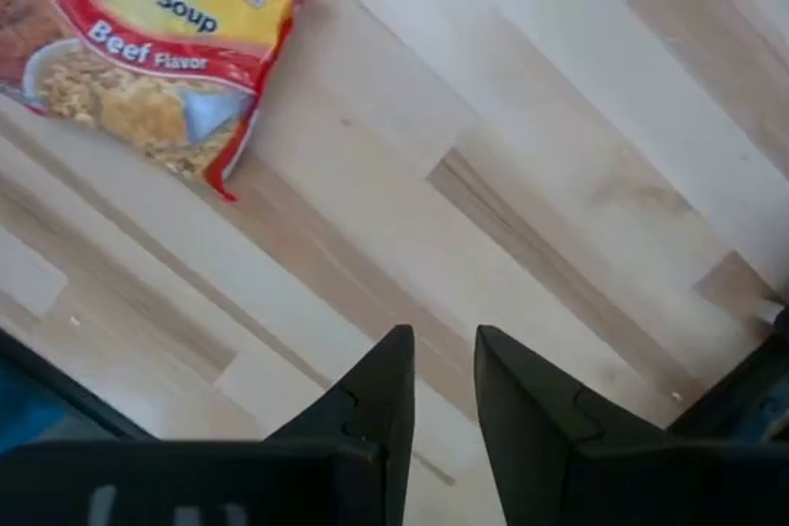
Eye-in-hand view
For pointing at the red beef packet near column 133, row 59, the required shift in the wrist image is up.
For alignment with the red beef packet near column 133, row 59, the direction of travel is left.
Depth-wise, along the approach, the red beef packet near column 133, row 59 lies in front of the fingers by 13.5 cm.
